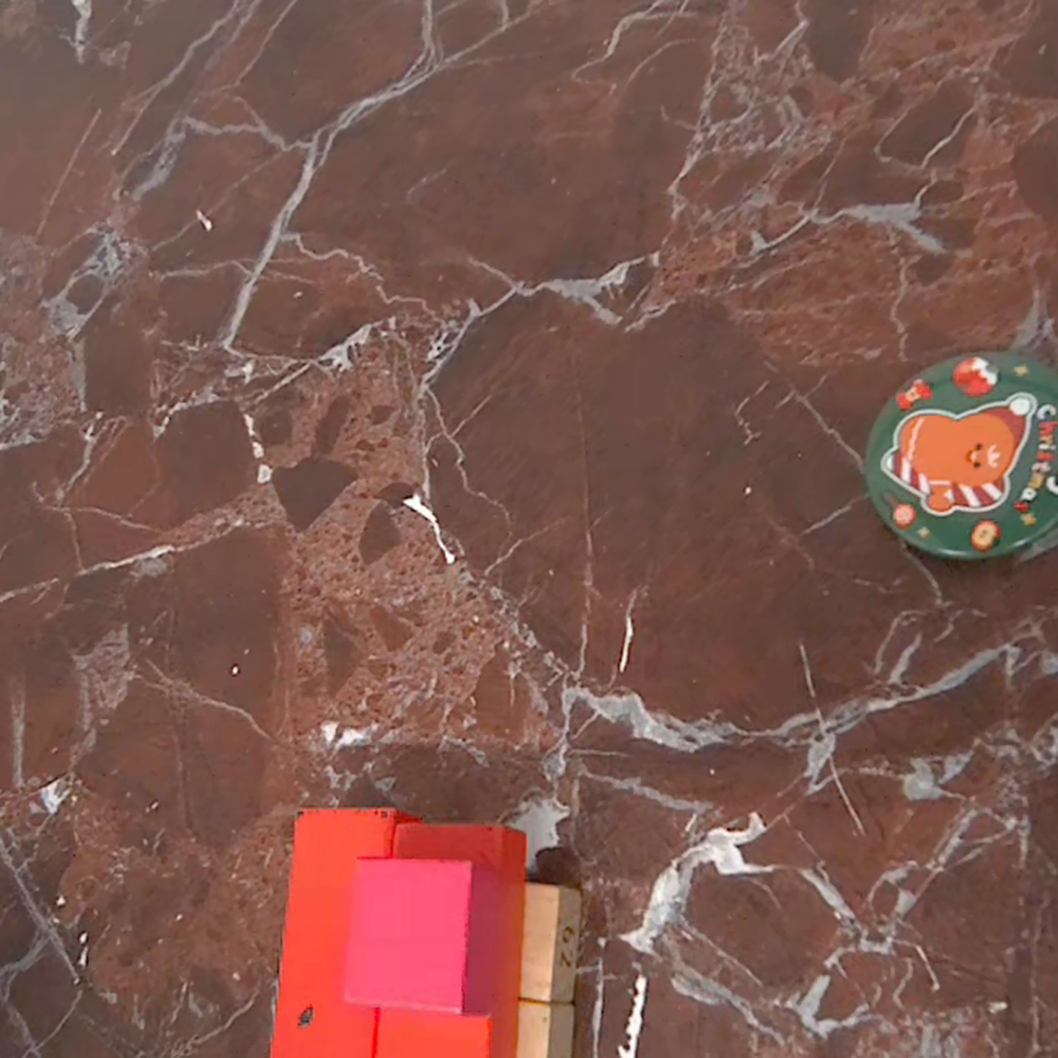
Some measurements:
### If a printer prints this photo starting from its top edge, which of the pink-magenta cube at column 421, row 902 or the round green badge gets printed first?
the round green badge

### Which side of the pink-magenta cube at column 421, row 902 is the inner side, facing the round green badge, in the image, right or left?
right

### If a waterline drawn on the image rose steadily from its bottom edge, which of the round green badge or the pink-magenta cube at column 421, row 902 would it reach first?
the pink-magenta cube

### If the round green badge tows the pink-magenta cube at column 421, row 902 behind it, which way is the pair heading in the image, left or right?
right

